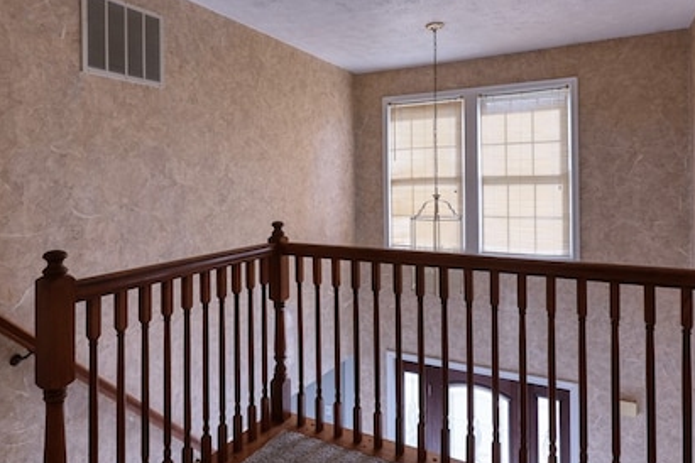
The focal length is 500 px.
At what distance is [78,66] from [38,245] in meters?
0.98

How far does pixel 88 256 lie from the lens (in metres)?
2.70

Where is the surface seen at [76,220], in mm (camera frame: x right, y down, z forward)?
(-1458, -62, 2619)

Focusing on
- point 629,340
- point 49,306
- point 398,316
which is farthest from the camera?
point 629,340

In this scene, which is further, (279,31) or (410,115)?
(410,115)

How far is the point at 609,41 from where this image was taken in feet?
14.7

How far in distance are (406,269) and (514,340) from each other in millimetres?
1320

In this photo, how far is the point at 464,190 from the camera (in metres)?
5.23

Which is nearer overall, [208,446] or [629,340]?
[208,446]

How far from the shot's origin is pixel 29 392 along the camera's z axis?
2.43 meters

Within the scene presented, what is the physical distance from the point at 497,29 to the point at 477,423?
13.8 feet

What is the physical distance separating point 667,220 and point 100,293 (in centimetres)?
456

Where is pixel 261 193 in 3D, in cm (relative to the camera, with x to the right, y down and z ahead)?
(-73, -33, 414)

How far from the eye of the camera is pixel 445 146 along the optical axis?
5.26 m

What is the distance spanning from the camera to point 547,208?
4915 millimetres

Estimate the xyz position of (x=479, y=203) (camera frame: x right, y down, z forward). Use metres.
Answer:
(1.33, -0.30, 5.16)

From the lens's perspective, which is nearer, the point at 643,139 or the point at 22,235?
the point at 22,235

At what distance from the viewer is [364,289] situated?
5715 millimetres

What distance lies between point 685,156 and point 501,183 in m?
1.51

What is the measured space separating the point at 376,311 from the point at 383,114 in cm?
363

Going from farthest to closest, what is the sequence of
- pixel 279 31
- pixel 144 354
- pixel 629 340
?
pixel 629 340
pixel 279 31
pixel 144 354

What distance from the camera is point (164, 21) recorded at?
10.1ft

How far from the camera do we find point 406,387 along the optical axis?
611 cm
